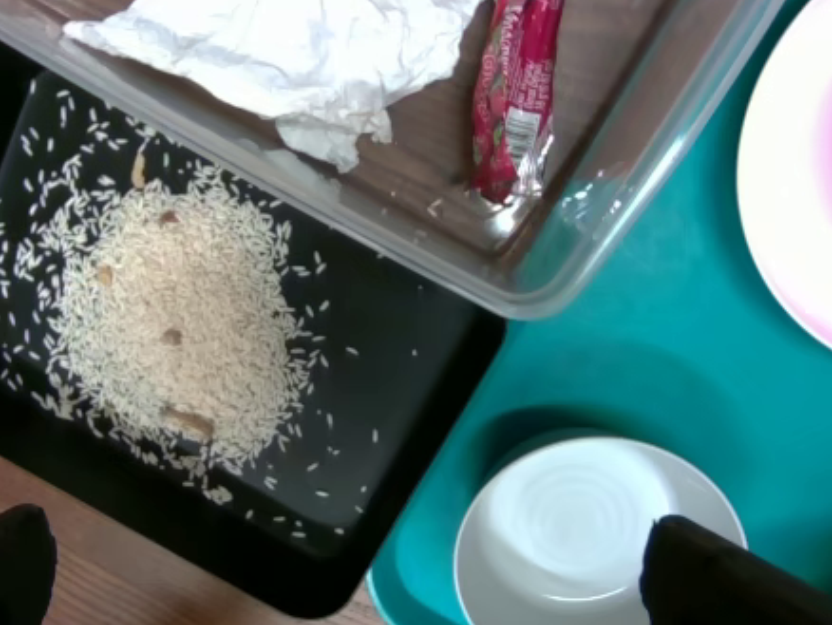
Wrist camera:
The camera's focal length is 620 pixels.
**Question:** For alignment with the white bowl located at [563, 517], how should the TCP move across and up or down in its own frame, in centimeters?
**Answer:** Shift 10.3 centimeters to the right and 15.1 centimeters down.

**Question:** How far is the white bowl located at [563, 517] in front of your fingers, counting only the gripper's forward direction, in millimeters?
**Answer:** 159 millimeters more.

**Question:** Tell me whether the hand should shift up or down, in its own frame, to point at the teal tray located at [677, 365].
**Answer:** To aim directly at the teal tray located at [677, 365], the end effector must shift, in its own frame, down.

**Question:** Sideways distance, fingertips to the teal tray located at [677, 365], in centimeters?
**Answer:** Around 15.2 centimeters to the right.

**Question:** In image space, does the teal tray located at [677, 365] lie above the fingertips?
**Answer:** Yes.

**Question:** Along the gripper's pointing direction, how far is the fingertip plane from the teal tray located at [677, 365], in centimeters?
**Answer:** 18.0 centimeters ahead.

